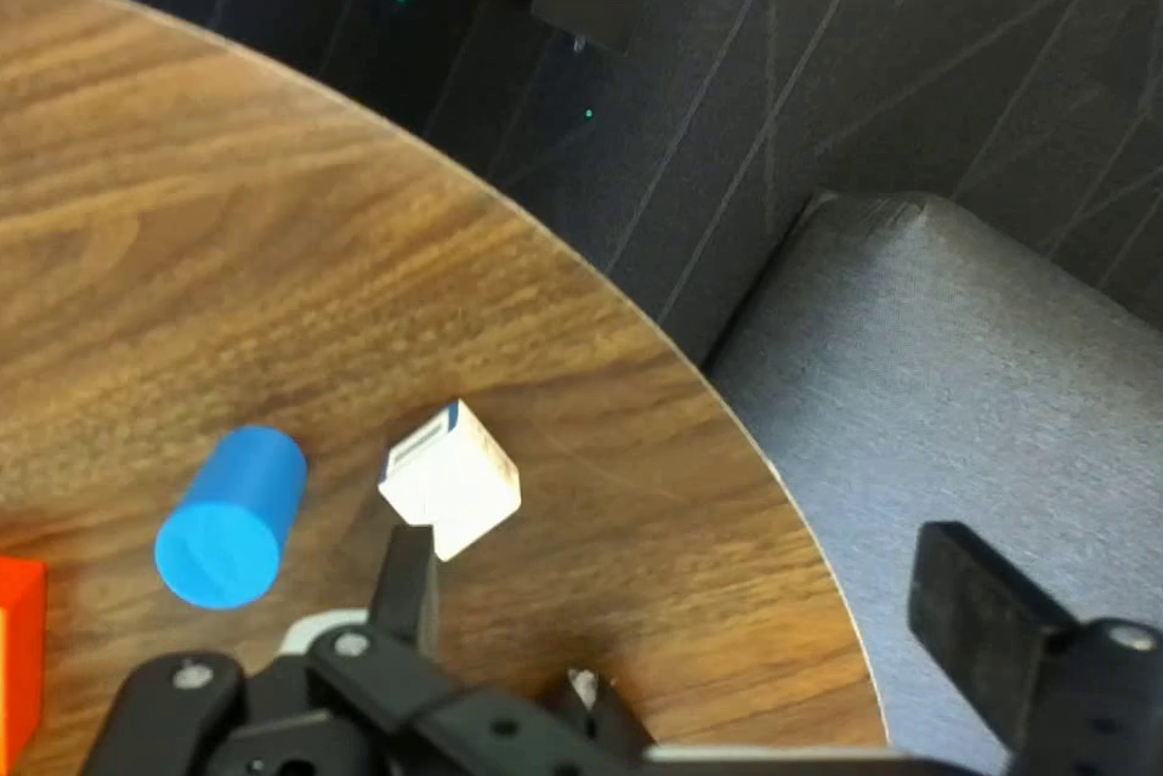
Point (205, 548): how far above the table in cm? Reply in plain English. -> Its height is 6.0 centimeters.
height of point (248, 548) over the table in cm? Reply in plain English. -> It's 6.0 centimeters up.
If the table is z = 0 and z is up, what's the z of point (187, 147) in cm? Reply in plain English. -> It's 0.0 centimeters up.
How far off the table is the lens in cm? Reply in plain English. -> The camera is at 26.1 centimeters.
